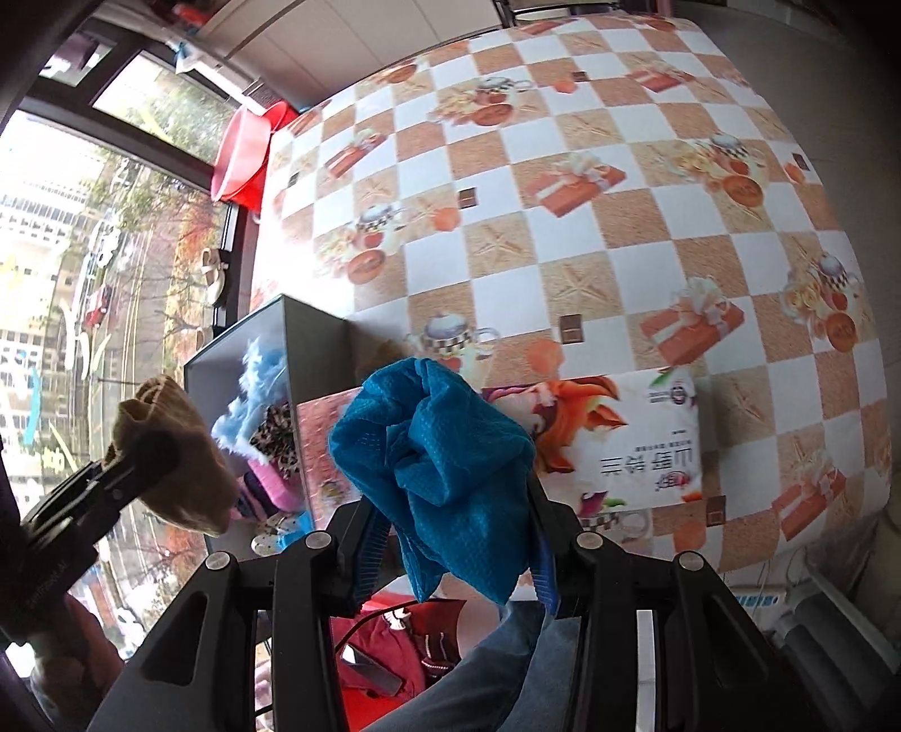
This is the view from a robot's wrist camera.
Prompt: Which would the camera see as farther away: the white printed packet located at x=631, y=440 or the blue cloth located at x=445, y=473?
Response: The white printed packet, by depth.

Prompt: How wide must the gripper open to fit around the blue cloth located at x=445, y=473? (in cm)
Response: Best guess: 4.6 cm.

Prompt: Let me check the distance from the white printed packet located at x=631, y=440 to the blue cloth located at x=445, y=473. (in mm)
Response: That's roughly 164 mm.

